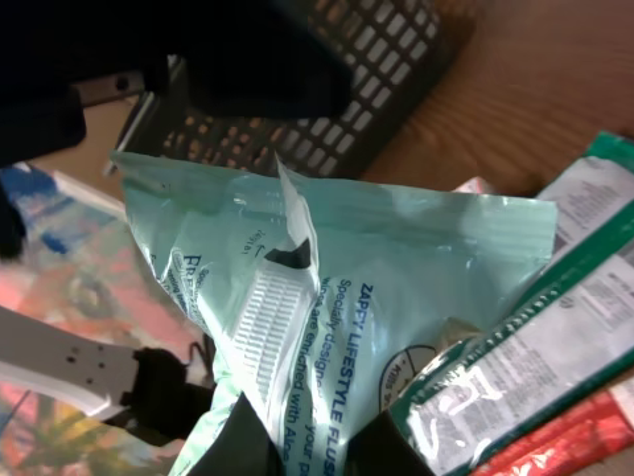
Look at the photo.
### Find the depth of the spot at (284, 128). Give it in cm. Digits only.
51.7

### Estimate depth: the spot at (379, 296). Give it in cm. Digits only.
7.6

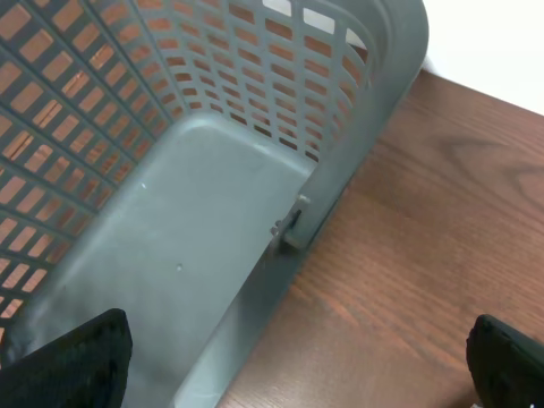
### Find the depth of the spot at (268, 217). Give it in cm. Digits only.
43.9

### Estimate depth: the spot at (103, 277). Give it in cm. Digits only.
44.2

